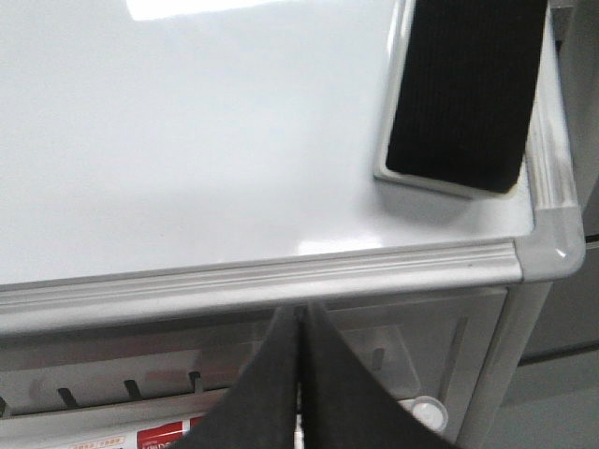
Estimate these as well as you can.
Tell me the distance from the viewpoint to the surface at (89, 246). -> Around 7.3 in.
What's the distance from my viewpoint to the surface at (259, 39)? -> Around 7.7 in.
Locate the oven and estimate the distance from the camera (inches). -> Oven not found.
